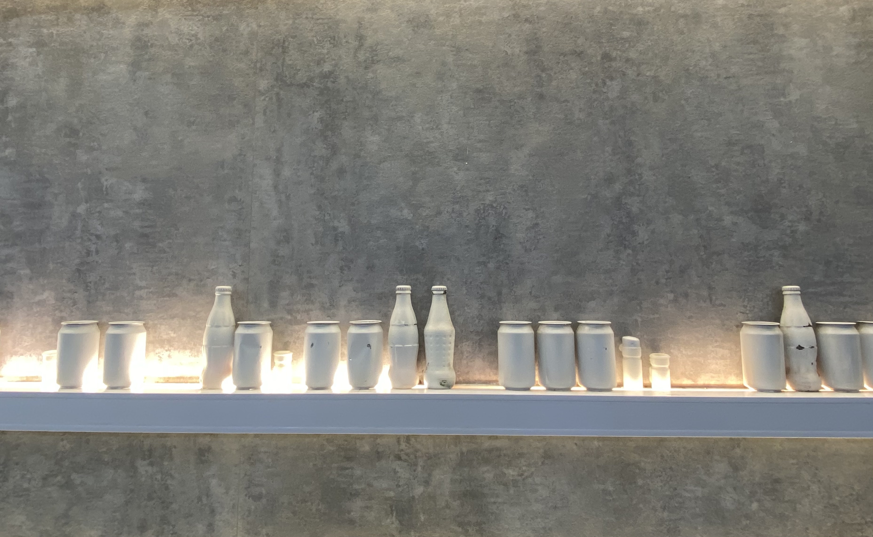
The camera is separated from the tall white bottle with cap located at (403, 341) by 36 inches.
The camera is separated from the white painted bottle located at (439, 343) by 36 inches.
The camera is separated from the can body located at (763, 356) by 35 inches.
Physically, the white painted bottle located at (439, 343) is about 7 inches in length.
